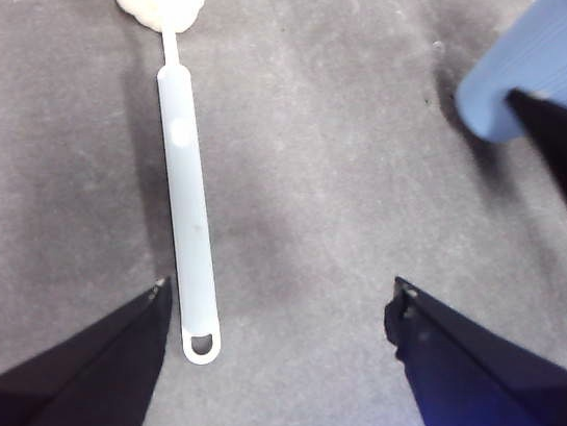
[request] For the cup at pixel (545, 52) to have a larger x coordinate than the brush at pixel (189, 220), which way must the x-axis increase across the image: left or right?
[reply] Right
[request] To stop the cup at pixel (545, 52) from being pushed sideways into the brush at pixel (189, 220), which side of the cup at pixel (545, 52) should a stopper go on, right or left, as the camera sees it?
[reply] Left
